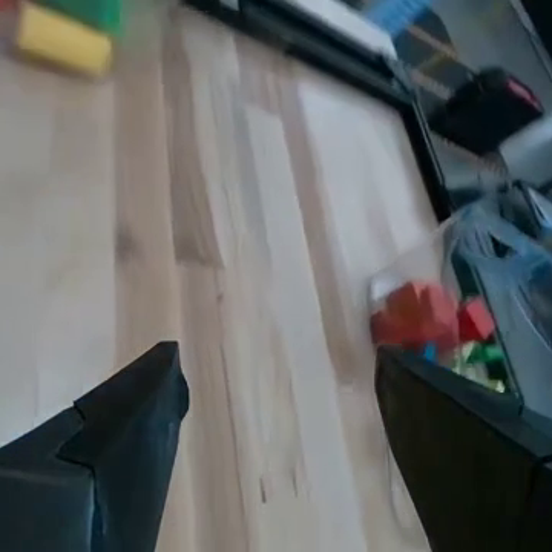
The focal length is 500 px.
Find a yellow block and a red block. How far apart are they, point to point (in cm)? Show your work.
Yellow block: pixel (57, 39), depth ≈ 33.9 cm
Red block: pixel (477, 327), depth ≈ 42.0 cm
Difference across the image ≈ 38.4 cm
Depth difference = 42.0 − 33.9 = 8.1 cm
Straight-line distance = √(difference across the image² + depth difference²) = √(38.4² + 8.1²) = 39.2 cm
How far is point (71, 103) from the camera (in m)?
0.355
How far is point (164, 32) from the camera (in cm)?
45.4
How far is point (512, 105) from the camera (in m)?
2.820
